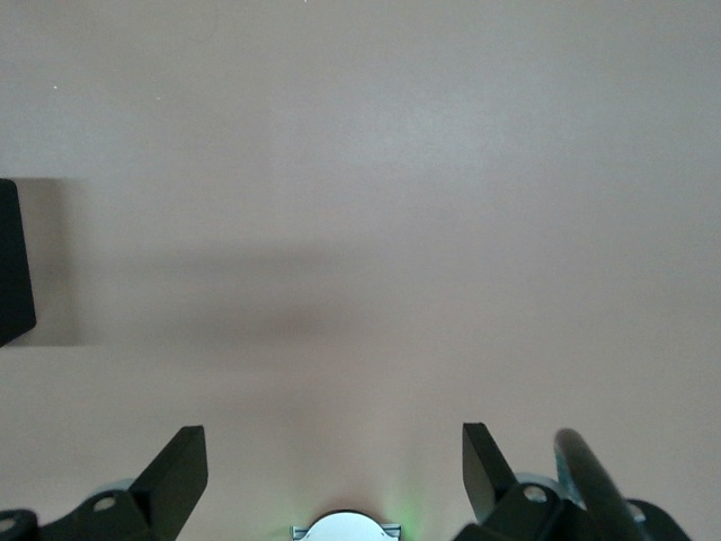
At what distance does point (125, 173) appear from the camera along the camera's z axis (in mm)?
619

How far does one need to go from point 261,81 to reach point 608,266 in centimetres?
57.1

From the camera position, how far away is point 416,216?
63.5 cm

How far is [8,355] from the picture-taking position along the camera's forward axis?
0.674m

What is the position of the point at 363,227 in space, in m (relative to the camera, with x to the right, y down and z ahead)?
(0.000, -0.066, 0.638)

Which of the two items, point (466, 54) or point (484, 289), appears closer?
point (466, 54)

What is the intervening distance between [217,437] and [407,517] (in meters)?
0.348

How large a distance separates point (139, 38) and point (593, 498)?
0.703m

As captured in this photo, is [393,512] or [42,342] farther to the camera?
[393,512]

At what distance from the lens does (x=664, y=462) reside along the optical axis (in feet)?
2.362

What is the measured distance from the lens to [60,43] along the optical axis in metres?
0.584

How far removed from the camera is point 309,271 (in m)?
0.651

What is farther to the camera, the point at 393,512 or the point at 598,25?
the point at 393,512

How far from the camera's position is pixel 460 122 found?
1.997 feet

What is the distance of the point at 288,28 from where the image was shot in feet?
1.910

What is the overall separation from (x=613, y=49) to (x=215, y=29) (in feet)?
1.775

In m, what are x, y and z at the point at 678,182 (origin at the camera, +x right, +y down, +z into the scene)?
(0.458, -0.131, 0.627)

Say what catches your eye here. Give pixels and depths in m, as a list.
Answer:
- box (11,265): 0.603 m
